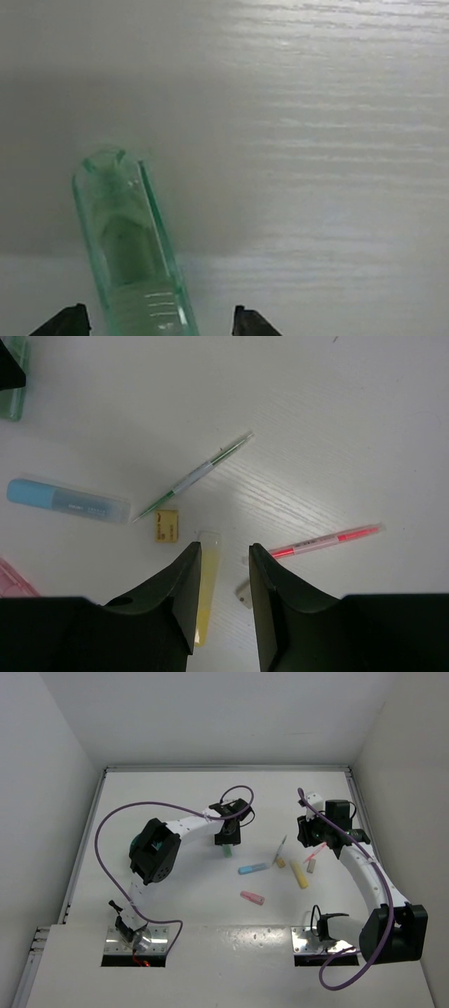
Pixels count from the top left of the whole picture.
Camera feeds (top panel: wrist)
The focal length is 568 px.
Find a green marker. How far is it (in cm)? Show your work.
Position in the image: (139, 281)
Edge pixels: (99, 293), (178, 270)
Apparent span = √((178 - 99)² + (293 - 270)²) = 82 px
Actual span ≈ 2.4 cm
Distance from the camera = focal length × actual span / apparent span = 568 × 2.4 / 82 = 16.6 cm
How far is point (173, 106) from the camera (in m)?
0.15
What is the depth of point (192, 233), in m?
0.17
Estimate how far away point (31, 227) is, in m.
0.16
